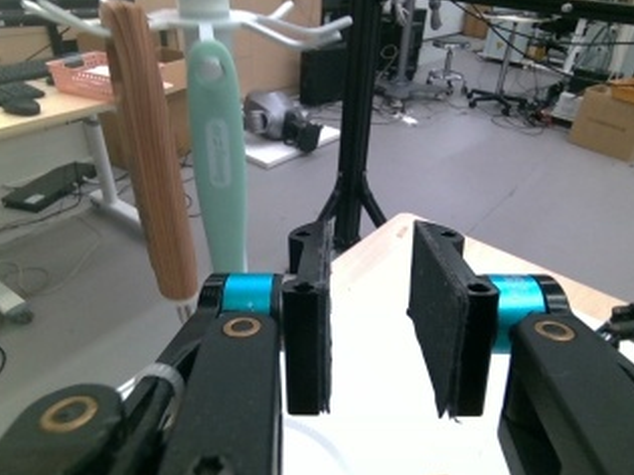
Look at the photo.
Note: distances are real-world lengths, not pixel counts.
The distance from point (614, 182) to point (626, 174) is 20 centimetres.
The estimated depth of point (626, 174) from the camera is 256 centimetres.
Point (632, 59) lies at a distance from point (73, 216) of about 367 centimetres.
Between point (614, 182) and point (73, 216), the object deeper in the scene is point (614, 182).
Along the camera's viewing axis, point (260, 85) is 311 centimetres out.
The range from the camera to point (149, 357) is 132 centimetres.
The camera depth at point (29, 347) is 134 centimetres.
